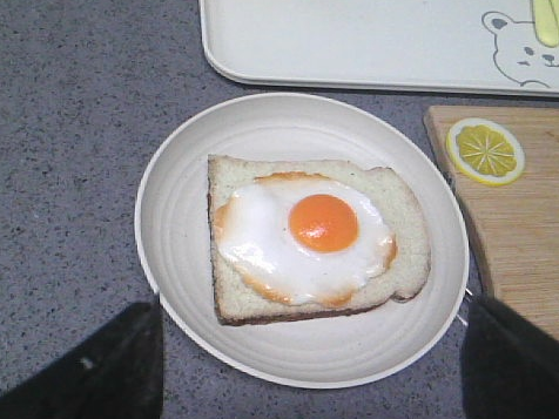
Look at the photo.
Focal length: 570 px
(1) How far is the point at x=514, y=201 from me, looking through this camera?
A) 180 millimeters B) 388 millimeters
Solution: B) 388 millimeters
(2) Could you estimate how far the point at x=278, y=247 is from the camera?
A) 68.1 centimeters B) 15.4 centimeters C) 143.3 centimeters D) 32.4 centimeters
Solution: D) 32.4 centimeters
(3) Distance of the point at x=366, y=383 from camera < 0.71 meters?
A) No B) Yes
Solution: B) Yes
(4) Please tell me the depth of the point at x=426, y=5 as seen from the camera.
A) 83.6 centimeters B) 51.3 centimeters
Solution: B) 51.3 centimeters
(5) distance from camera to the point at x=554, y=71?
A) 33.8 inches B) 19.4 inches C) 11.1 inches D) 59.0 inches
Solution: B) 19.4 inches
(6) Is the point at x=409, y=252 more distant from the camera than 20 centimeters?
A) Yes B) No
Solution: A) Yes
